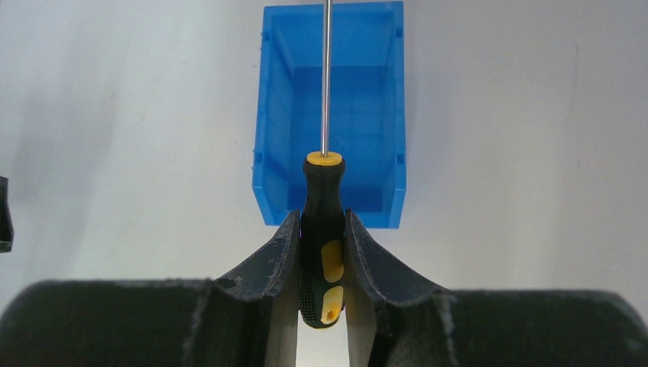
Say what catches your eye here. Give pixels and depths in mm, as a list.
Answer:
- screwdriver (324, 191): 128 mm
- bin (284, 122): 418 mm

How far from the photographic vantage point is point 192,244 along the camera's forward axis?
0.438 m

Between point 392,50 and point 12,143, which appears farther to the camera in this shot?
point 12,143

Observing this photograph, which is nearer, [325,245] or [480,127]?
[325,245]

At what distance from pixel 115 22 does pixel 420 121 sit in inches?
19.17

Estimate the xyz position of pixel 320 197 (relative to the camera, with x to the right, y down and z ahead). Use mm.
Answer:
(-2, 5, 128)

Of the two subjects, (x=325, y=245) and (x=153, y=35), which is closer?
(x=325, y=245)

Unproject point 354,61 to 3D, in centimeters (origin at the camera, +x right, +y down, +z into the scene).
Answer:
(3.8, -16.5, 44.4)

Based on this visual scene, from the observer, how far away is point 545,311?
0.033m

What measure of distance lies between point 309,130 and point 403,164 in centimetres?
16.9

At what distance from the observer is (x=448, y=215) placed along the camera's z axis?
416 millimetres

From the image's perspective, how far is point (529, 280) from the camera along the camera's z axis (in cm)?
39.5

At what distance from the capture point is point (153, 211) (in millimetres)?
451

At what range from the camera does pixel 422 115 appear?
1.440 feet

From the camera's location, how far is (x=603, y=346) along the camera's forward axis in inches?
1.22

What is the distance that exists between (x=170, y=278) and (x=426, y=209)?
0.346 metres

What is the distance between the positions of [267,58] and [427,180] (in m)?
0.244

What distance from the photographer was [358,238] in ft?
0.354
